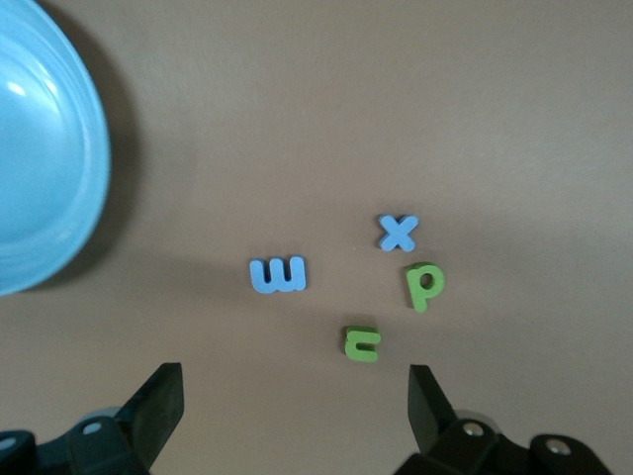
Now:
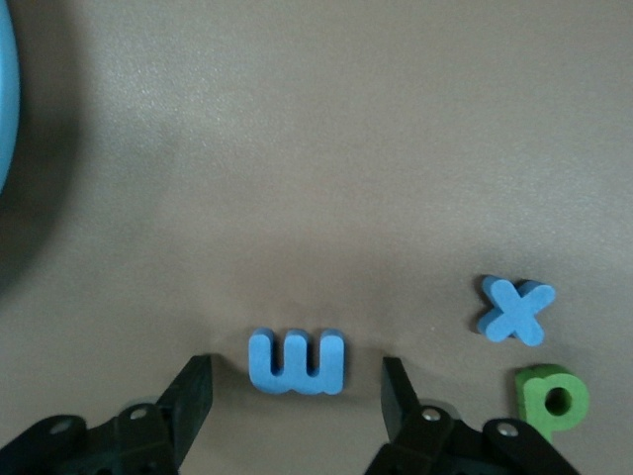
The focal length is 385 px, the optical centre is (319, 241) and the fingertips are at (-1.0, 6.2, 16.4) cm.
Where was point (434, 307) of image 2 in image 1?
[353, 236]
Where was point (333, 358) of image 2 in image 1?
[298, 270]
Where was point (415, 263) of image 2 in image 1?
[339, 212]
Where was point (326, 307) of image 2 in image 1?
[292, 242]
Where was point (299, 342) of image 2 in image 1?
[278, 263]
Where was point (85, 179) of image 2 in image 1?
[146, 183]
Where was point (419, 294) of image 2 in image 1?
[344, 229]
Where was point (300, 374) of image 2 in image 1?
[280, 281]
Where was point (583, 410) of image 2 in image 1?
[441, 284]
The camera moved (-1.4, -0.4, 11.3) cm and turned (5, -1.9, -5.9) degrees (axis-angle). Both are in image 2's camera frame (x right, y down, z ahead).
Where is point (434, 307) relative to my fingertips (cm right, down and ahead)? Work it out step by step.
Match in image 1: (353, 236)
Lens distortion: small
With the camera's turn undone = (353, 236) rotated by (-5, 1.9, 5.9) degrees = (365, 274)
Shift in x = 365 - 434 = -69 px
Pixels from centre = 365 - 319 = 46 px
Depth = (focal length * move right - pixels from centre * move ahead) / shift = (385 * (-1.4) - 46 * 11.3) / (-69) = (-539 - 519.8) / (-69) = -1058.8 / (-69) = 15.3 cm
Right of the camera = (x - centre x) * depth / focal length = (434 - 319) * 15.3 / 385 = 4.6 cm
Down from the camera = (y - centre y) * depth / focal length = (307 - 241) * 15.3 / 385 = 2.6 cm
From the fingertips = (right, down, depth) - fingertips = (4.6, 2.6, 15.3) - (-1.0, 6.2, 16.4) = (5.6, -3.6, -1.1) cm
Between the fingers? no
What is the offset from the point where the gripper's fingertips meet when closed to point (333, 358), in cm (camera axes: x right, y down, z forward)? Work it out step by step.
Match in image 1: (298, 270)
Lens distortion: small
With the camera's turn undone = (298, 270) rotated by (-5, 1.9, 5.9) degrees = (306, 302)
Shift in y = 302 - 358 = -56 px
Pixels from centre = 302 - 241 = 61 px
Depth = (focal length * move down - pixels from centre * move ahead) / shift = (385 * (-0.4) - 61 * 11.3) / (-56) = (-154 - 689.3) / (-56) = -843.3 / (-56) = 15.1 cm
Right of the camera = (x - centre x) * depth / focal length = (333 - 319) * 15.1 / 385 = 0.5 cm
Down from the camera = (y - centre y) * depth / focal length = (358 - 241) * 15.1 / 385 = 4.6 cm
From the fingertips = (right, down, depth) - fingertips = (0.5, 4.6, 15.1) - (-1.0, 6.2, 16.4) = (1.5, -1.6, -1.3) cm
Between the fingers? maybe
